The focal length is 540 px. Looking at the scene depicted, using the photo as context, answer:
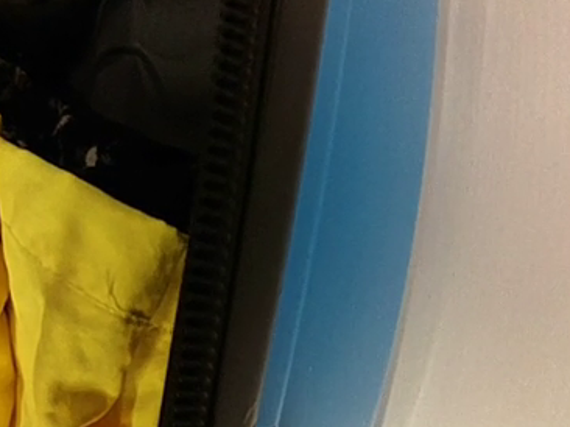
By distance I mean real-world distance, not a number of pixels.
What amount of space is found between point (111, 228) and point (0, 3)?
18.1cm

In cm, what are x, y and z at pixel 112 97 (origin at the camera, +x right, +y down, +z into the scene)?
(-6.8, -4.6, 20.1)

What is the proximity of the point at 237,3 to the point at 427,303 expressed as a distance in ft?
0.421

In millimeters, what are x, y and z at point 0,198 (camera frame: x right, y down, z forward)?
(-75, -4, 128)

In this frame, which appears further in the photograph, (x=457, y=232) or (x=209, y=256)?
(x=457, y=232)

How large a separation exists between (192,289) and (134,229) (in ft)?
0.153

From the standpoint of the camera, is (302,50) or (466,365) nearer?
(302,50)

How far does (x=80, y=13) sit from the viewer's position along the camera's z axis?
20.1 cm

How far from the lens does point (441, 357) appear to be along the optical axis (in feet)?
0.533

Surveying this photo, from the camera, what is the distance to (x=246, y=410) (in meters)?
0.068

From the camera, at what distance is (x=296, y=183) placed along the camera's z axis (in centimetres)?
6.7

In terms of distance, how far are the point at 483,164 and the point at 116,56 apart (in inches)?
5.58

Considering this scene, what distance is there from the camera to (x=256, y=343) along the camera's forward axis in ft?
0.221

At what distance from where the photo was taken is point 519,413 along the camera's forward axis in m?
0.148

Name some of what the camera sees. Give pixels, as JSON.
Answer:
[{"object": "black zip band", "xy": [212, 212]}]

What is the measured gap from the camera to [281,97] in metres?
0.064

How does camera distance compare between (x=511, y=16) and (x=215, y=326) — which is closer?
(x=215, y=326)

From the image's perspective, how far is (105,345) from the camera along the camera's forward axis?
0.106 metres
